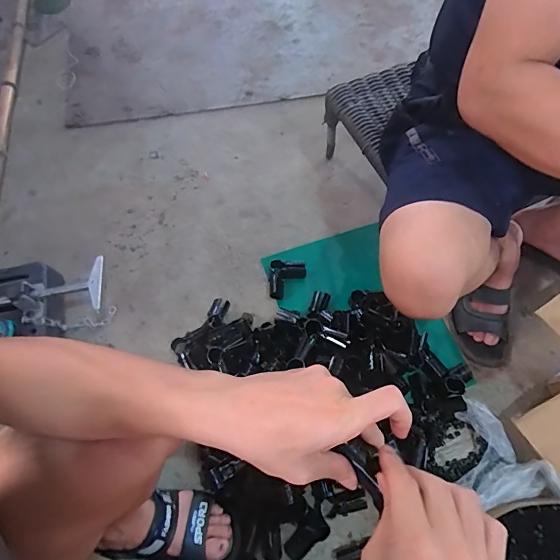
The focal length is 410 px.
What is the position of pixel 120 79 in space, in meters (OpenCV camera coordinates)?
(-0.435, -0.546, 1.123)

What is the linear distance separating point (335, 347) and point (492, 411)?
0.354 m

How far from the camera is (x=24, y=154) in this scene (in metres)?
1.008

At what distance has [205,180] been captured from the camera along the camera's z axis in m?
0.999

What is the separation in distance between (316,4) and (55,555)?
57.79 inches

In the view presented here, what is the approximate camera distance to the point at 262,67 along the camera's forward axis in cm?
114.8

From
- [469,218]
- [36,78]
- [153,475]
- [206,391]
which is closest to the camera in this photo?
[206,391]

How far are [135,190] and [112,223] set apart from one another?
0.326 feet

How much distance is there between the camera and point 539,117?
0.448 meters

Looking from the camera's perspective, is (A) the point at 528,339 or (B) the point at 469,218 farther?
(A) the point at 528,339

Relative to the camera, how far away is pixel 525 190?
0.663 metres

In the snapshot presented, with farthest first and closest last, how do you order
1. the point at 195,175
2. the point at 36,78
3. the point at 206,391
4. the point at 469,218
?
1. the point at 36,78
2. the point at 195,175
3. the point at 469,218
4. the point at 206,391

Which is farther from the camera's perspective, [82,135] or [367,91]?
[82,135]

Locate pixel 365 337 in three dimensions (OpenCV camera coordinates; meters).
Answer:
(0.153, 0.104, 0.737)

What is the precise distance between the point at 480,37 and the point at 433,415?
0.609 meters

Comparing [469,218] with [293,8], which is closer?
[469,218]

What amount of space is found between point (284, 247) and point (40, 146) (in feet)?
2.196

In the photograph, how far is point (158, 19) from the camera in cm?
123.2

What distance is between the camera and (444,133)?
0.624m

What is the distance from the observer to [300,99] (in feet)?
3.653

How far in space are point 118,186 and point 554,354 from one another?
1.028 m

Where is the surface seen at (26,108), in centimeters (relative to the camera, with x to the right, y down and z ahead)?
(-67.0, -45.4, 109.3)

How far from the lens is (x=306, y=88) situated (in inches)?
44.20
